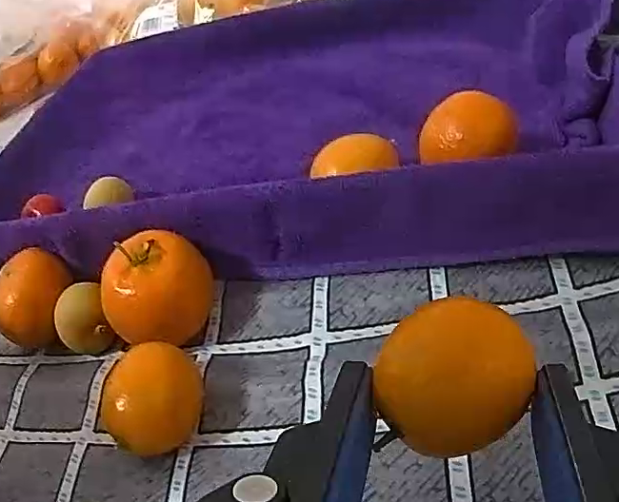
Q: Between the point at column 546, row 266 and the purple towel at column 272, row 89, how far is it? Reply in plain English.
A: From the purple towel at column 272, row 89 to the point at column 546, row 266 it is 20.9 centimeters.
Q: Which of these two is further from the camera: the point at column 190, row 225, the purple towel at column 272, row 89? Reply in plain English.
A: Of the point at column 190, row 225 and the purple towel at column 272, row 89, the more distant from the viewpoint is the purple towel at column 272, row 89.
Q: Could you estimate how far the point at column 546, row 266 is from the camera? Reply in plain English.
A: From the viewpoint of this photo, the point at column 546, row 266 is 18.8 centimeters away.
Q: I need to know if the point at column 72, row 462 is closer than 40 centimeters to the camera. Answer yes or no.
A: Yes.
